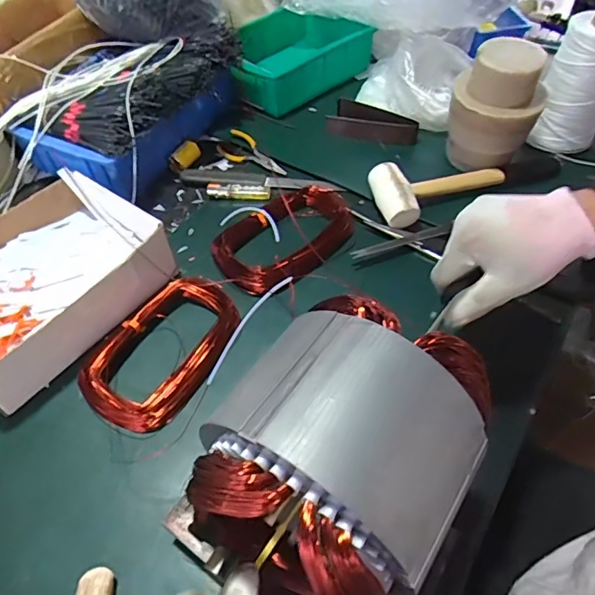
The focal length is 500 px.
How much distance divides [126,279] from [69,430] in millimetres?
161

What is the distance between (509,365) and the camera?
22.57 inches

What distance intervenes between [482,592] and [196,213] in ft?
1.773

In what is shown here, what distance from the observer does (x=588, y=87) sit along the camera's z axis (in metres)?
0.653

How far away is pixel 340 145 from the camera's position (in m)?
0.751

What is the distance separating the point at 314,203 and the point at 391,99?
0.247 meters

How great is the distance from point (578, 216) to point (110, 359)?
1.487 ft

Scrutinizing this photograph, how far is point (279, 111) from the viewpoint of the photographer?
799 mm

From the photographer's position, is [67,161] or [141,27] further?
[141,27]

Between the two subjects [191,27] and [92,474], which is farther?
[191,27]

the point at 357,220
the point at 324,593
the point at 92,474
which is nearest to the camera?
the point at 324,593

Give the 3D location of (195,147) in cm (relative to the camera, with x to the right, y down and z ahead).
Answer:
(-15.2, -22.4, 73.4)

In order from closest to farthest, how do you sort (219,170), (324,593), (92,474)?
(324,593) < (92,474) < (219,170)

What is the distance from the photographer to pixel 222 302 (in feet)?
1.823

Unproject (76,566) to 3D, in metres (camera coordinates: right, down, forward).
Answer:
(-0.183, 0.223, 0.413)

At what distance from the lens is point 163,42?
75.1 centimetres

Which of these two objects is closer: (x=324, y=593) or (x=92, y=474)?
(x=324, y=593)

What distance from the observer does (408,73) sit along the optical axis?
0.748 metres

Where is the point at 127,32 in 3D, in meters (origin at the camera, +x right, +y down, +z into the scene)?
(-0.260, -0.406, 0.746)

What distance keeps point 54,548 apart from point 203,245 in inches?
14.28

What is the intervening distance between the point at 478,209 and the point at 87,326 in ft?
1.324

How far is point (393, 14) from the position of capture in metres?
0.784

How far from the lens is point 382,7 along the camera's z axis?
78.4 cm
